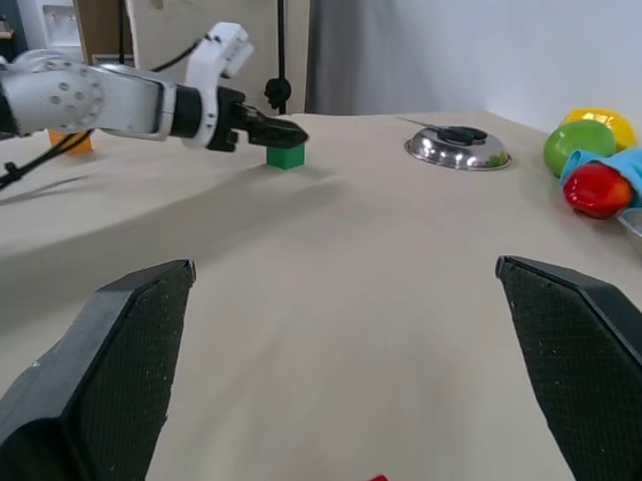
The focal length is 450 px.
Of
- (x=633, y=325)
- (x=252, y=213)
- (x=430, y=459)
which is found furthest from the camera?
(x=252, y=213)

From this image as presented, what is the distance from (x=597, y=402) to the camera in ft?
0.226

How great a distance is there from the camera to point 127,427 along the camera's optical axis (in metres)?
0.069

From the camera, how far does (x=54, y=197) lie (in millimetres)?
430

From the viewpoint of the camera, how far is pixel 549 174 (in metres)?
0.570

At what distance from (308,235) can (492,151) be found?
33.3 cm

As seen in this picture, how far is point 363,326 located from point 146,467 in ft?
0.710

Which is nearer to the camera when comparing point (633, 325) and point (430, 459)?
point (633, 325)

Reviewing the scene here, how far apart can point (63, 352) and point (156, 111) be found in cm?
38.2

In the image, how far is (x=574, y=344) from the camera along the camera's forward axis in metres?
0.075

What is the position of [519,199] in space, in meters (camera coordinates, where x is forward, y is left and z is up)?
(0.486, -0.216, 0.045)

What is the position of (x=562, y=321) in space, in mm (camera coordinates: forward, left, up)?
(78, -42, -14)

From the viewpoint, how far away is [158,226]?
1.284 feet

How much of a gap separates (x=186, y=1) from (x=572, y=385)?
47.60 inches

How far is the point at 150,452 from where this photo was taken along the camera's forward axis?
77mm

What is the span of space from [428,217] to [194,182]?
24.5cm

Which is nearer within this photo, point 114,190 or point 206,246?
point 206,246

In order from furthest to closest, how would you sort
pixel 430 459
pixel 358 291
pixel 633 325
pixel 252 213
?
pixel 252 213
pixel 358 291
pixel 430 459
pixel 633 325

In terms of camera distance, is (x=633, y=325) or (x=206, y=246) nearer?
(x=633, y=325)

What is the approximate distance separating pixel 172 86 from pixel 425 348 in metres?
0.317

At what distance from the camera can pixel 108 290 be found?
0.077m

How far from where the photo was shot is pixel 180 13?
3.509ft

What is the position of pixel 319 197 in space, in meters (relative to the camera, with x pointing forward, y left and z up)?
(0.466, 0.002, 0.045)
